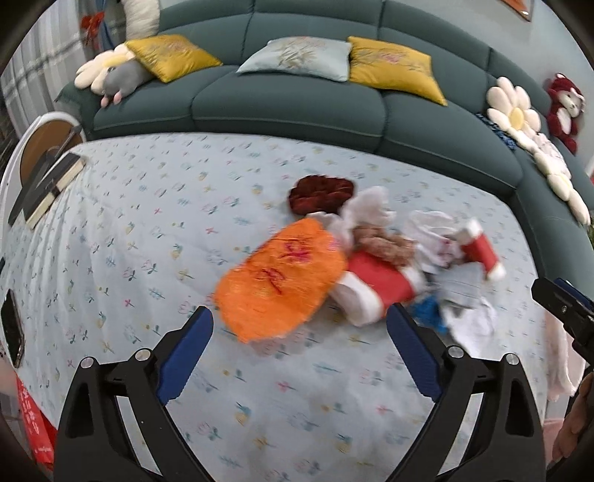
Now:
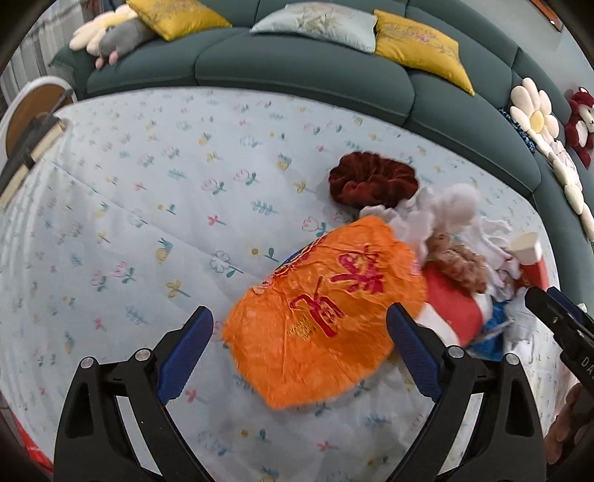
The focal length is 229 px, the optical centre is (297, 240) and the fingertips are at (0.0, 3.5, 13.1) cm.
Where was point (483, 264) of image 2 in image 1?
[412, 245]
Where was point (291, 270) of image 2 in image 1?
[255, 255]
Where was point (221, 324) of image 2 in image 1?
[213, 294]
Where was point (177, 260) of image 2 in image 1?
[186, 257]
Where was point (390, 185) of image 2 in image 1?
[329, 197]
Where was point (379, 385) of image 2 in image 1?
[327, 339]
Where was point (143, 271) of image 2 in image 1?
[163, 265]
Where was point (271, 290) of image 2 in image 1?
[243, 268]
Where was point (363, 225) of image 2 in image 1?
[300, 223]
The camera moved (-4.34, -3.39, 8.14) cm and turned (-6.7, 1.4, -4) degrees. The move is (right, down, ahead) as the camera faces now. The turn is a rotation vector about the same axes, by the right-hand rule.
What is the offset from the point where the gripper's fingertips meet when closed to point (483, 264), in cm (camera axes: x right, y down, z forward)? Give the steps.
In image 1: (412, 245)
Lens distortion: too large to triangulate
Estimated depth ≈ 15.0 cm
Right of the camera ≈ 16.2 cm
Down from the camera ≈ 2.0 cm
Offset = (right, down, depth) - fingertips = (16.2, 2.0, 15.0) - (0.0, 3.5, 13.1) = (16.2, -1.5, 1.9) cm
If I closed now, would that point be between the fingertips? no
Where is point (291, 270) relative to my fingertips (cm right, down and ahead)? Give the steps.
In image 1: (255, 255)
Lens distortion: small
Without the rotation = (255, 255) rotated by (6.7, -1.4, 4) degrees = (249, 225)
Shift in y = 225 - 270 = -45 px
Pixels from centre = 225 - 240 = -15 px
Depth = (focal length × move down - pixels from centre × move ahead) / shift = (229 × (-3.39) - (-15) × 8.14) / (-45) = (-776.31 - (-122.1)) / (-45) = -654.21 / (-45) = 14.5 cm
Right of the camera = (x - centre x) × depth / focal length = (291 - 297) × 14.5 / 229 = -0.4 cm
Down from the camera = (y - centre y) × depth / focal length = (270 - 240) × 14.5 / 229 = 1.9 cm
Offset = (right, down, depth) - fingertips = (-0.4, 1.9, 14.5) - (0.0, 3.5, 13.1) = (-0.4, -1.6, 1.4) cm
If I closed now, would that point be between the fingertips? no
